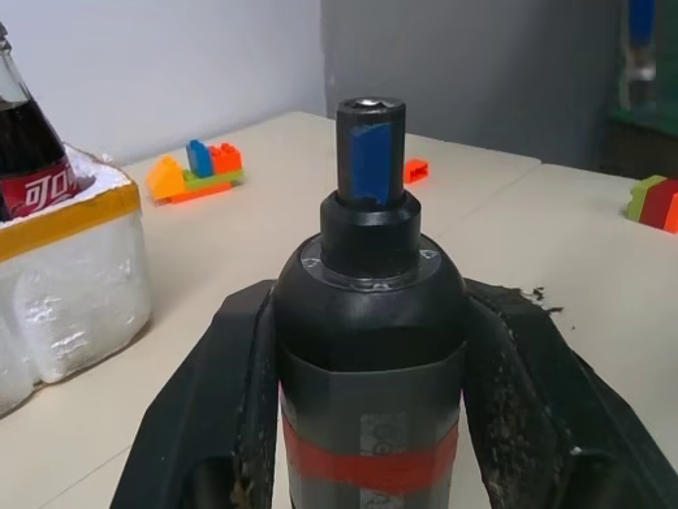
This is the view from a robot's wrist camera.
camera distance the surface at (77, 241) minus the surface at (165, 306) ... -9.0 cm.
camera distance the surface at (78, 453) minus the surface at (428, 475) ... 15.4 cm.
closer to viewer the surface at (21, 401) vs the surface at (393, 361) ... The surface at (393, 361).
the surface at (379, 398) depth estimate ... 7.9 cm.
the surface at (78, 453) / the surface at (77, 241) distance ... 10.4 cm.
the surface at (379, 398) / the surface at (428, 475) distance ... 2.2 cm.
